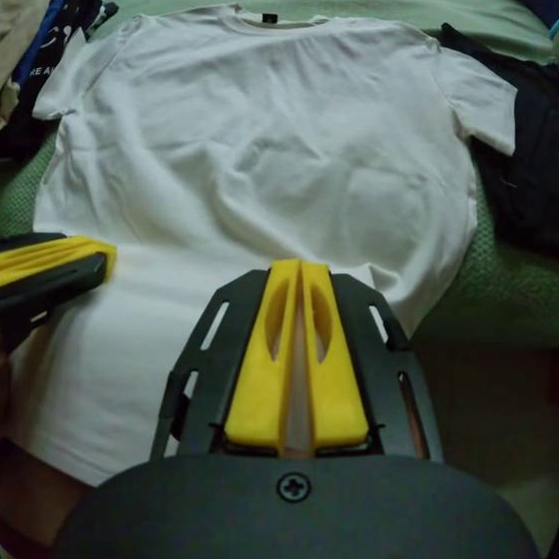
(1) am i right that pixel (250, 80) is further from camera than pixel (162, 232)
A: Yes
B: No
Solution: A
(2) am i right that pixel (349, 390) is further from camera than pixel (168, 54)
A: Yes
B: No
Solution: B
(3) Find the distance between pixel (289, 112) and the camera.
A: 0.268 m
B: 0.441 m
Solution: A
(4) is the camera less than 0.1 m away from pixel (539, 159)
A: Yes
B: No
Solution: B
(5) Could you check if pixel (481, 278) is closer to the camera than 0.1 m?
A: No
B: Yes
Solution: A
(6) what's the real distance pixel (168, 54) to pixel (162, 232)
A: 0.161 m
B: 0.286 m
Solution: B
